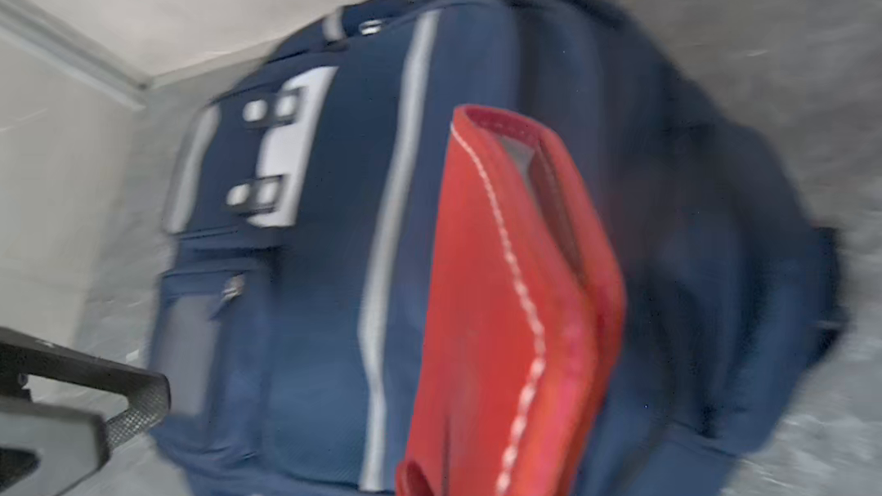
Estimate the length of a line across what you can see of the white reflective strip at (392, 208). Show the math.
True size ≈ 21.8 cm
Edges: (361, 489), (413, 31)
Size in pixels = √((413 - 361)² + (489 - 31)²) = 461 px
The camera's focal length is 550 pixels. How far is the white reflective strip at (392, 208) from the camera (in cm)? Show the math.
Depth = focal length · true size / size in pixels = 550 · 21.8 / 461 = 26.0 cm
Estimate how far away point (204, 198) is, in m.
0.423
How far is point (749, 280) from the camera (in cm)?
23.4
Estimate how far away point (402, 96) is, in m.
0.292
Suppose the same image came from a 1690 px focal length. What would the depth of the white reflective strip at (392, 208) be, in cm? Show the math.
Depth = focal length · true size / size in pixels = 1690 · 21.8 / 461 = 79.9 cm
